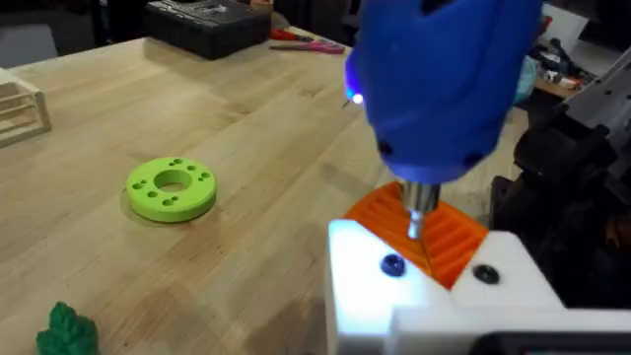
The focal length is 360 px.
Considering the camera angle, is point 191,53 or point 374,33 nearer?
point 374,33

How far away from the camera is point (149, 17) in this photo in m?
0.699

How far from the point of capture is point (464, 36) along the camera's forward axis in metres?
0.082

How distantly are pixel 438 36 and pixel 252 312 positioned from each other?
0.274m

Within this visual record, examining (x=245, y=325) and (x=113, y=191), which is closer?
(x=245, y=325)

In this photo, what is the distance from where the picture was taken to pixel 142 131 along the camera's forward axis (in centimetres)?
47.0

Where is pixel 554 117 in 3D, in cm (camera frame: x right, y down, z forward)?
(23.8, -6.2, 35.3)

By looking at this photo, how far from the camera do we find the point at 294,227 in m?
0.392

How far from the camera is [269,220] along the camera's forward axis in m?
0.392

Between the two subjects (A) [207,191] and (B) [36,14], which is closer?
(A) [207,191]

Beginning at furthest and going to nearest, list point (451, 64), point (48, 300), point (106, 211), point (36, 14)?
point (36, 14) > point (106, 211) > point (48, 300) > point (451, 64)

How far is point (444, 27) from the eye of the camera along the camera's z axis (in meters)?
0.083

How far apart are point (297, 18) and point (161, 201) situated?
4.497 ft

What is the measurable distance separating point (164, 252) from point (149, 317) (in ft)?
0.210

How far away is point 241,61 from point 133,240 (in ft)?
1.613

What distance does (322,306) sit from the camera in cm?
32.2

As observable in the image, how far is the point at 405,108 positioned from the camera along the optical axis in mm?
95

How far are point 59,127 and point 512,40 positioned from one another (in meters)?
0.504

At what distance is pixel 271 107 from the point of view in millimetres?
598

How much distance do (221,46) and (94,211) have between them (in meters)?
0.459

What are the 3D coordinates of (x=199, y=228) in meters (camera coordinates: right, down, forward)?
(-0.114, 0.048, 0.362)

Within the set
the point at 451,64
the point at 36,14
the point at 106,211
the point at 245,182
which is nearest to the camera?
the point at 451,64

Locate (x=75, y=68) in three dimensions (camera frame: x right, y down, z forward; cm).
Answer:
(-37.1, -17.6, 56.1)
